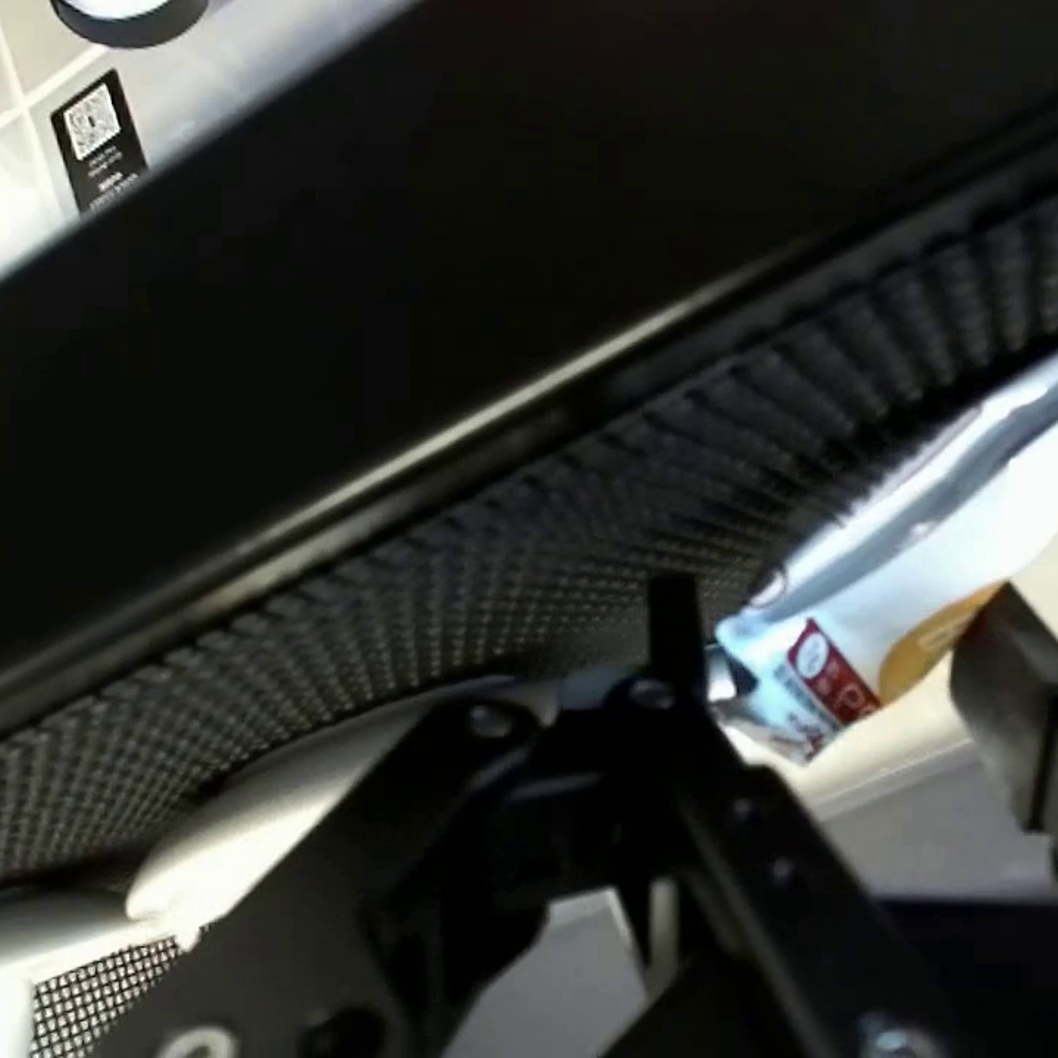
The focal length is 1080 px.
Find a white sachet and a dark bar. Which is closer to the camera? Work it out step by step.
White sachet: pixel (945, 531), depth ≈ 14.3 cm
Dark bar: pixel (416, 221), depth ≈ 10.9 cm
Depths: 10.9 < 14.3
Closer to the camera: dark bar
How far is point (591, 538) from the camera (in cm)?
15.6
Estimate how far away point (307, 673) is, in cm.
16.6
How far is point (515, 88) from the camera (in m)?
0.105
